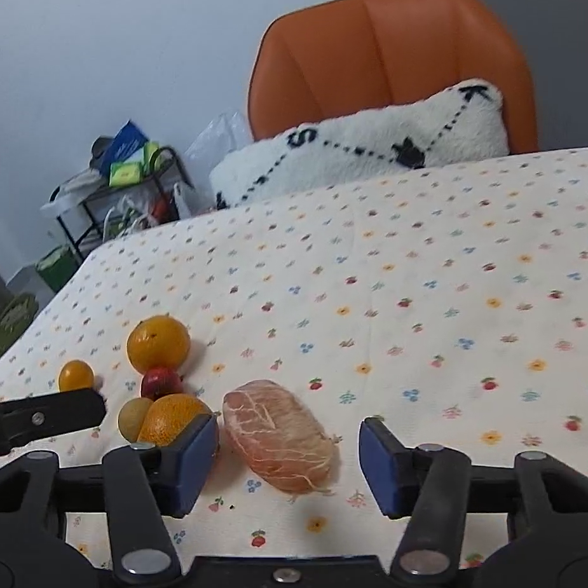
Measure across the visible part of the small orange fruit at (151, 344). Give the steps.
Actual size ~ 3.9 cm
Opposite edges: (126, 347), (190, 340)
Size in pixels = sqrt((190 - 126)**2 + (347 - 340)**2) = 64 px
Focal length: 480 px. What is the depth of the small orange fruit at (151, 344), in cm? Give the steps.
Distance = focal length * actual size / size in pixels = 480 * 3.9 / 64 = 29.2 cm
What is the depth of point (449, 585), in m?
0.05
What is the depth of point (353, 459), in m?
0.20
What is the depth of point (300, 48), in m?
0.73
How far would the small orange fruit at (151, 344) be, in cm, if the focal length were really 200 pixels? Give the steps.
Distance = focal length * actual size / size in pixels = 200 * 3.9 / 64 = 12.2 cm
